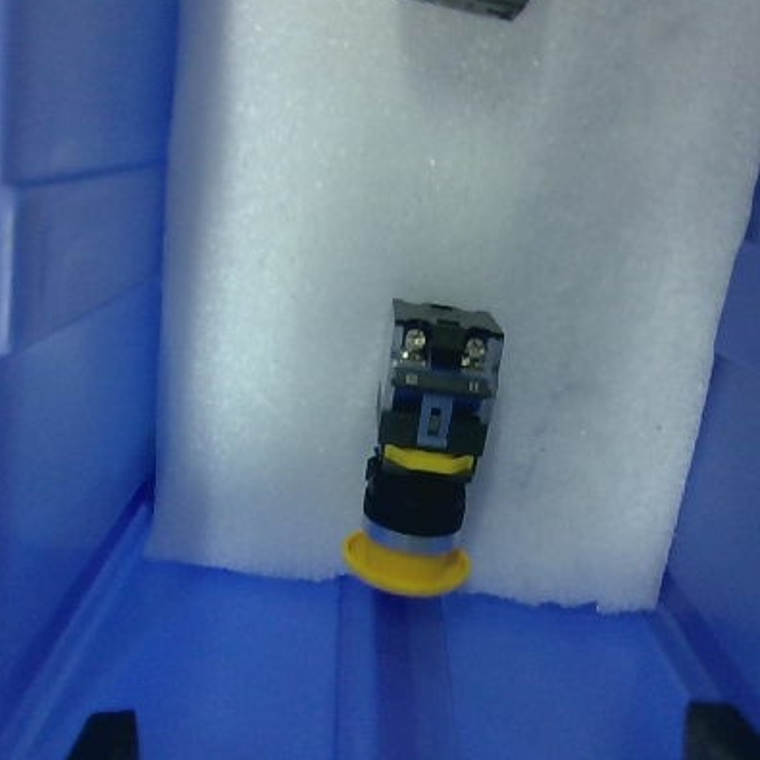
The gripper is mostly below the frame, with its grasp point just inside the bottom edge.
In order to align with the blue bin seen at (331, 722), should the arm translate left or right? To grasp the blue bin seen at (331, 722), the jaws have to slide left.
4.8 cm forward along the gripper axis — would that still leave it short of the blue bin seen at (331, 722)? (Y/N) Y
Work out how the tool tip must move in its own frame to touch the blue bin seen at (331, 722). Using the gripper's own axes, the move from the fingertips to the blue bin seen at (331, 722) is 1.4 cm to the left, 3.0 cm down and 6.4 cm forward.
